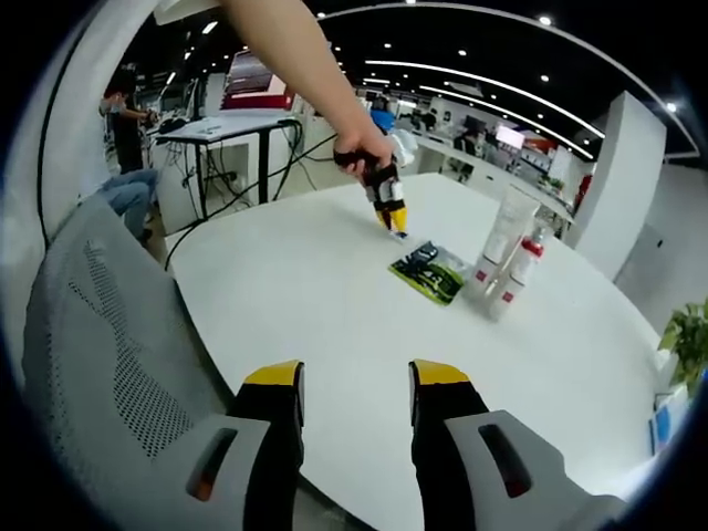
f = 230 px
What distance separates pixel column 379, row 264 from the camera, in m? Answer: 0.394
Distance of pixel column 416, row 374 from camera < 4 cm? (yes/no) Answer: No
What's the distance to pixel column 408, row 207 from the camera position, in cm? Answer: 63.8
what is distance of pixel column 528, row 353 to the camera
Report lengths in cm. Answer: 27.6
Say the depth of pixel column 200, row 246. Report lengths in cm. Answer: 33.7
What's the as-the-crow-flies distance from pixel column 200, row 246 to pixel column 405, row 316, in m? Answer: 0.350
